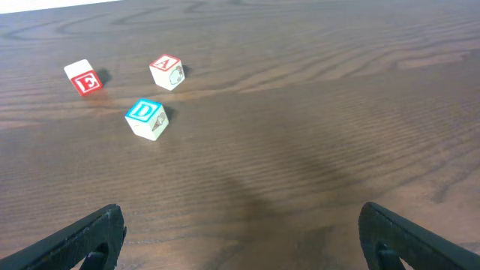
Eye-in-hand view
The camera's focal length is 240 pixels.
1. How far left or right of the fingertips is the cube located at 145,116?
[a] left by 97 mm [b] right by 97 mm
a
2. Compute the depth of the cube located at 145,116 in camera coordinates.
[a] 253 mm [b] 396 mm [c] 621 mm [d] 973 mm
a
